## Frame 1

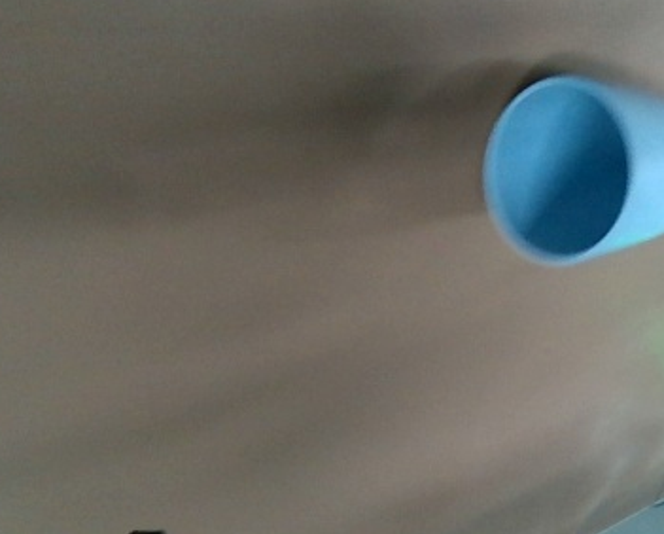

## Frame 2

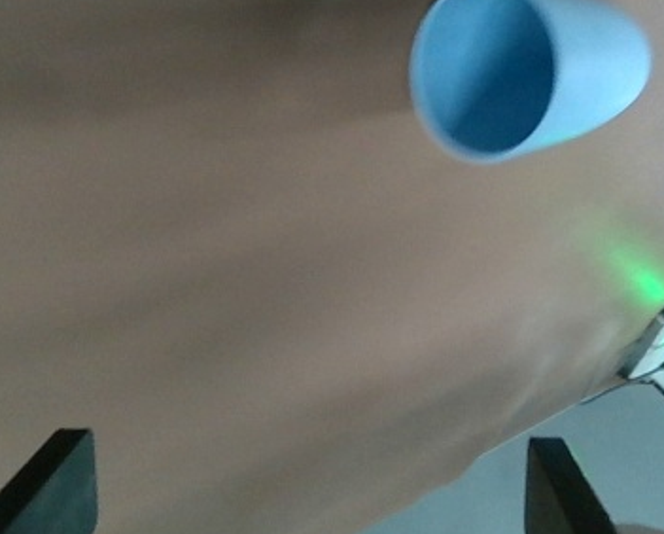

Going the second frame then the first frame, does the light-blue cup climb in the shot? no
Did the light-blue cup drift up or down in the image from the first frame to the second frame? up
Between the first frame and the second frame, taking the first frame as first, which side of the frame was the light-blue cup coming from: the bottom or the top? the bottom
